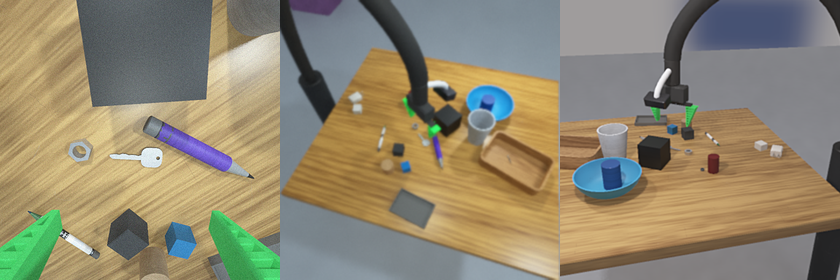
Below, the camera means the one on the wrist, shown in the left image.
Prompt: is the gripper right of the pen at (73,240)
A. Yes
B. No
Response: A

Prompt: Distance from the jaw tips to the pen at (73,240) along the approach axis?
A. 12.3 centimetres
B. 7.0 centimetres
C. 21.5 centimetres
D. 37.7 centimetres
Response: B

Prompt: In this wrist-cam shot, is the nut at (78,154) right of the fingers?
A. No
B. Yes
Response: A

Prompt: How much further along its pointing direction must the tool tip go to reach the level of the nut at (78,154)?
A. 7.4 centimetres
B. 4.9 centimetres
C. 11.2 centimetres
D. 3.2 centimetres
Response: A

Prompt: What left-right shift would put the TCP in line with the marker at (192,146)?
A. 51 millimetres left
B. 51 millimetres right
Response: B

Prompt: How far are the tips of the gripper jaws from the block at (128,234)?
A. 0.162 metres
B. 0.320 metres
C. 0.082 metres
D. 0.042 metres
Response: C

